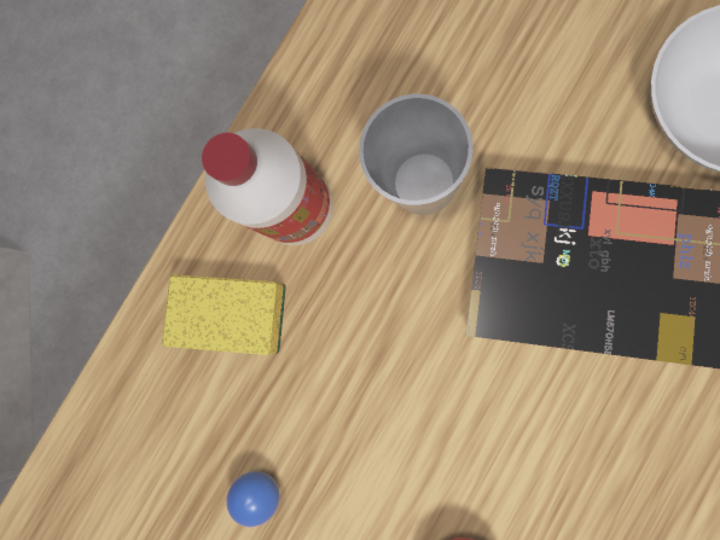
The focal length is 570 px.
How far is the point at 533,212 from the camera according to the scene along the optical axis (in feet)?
1.404

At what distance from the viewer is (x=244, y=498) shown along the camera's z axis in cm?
43.5

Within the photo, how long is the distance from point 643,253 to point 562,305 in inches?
2.83

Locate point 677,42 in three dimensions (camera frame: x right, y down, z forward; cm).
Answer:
(24.4, -17.5, 41.7)

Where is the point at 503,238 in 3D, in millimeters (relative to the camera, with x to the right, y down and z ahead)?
(110, -24, 430)

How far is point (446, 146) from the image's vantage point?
17.26 inches

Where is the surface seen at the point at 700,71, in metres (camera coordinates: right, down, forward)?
(0.276, -0.161, 0.438)

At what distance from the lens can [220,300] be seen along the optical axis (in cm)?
46.5

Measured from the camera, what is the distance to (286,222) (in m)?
0.409

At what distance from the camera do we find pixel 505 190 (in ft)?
1.422

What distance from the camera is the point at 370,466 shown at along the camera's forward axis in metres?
0.459

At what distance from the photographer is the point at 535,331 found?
419mm

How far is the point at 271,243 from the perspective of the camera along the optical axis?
492mm
